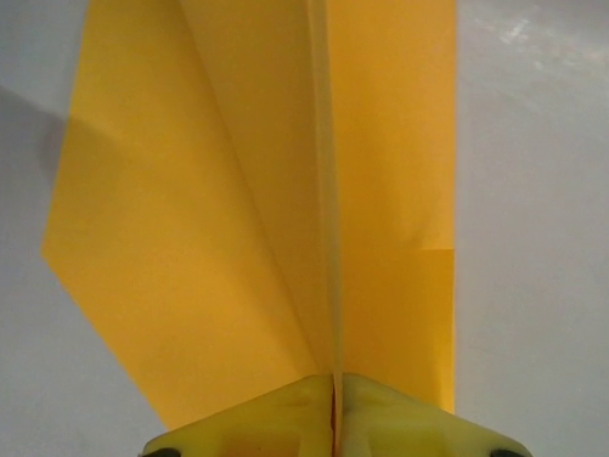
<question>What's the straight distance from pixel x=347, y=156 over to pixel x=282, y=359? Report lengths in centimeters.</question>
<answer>Approximately 4.6 centimeters</answer>
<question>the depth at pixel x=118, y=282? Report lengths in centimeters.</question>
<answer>Approximately 11.7 centimeters</answer>
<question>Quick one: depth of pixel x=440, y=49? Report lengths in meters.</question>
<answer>Approximately 0.100 meters</answer>
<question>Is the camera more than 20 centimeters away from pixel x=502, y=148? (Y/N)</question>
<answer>N</answer>
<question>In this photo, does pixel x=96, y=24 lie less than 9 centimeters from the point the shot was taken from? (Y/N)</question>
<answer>N</answer>
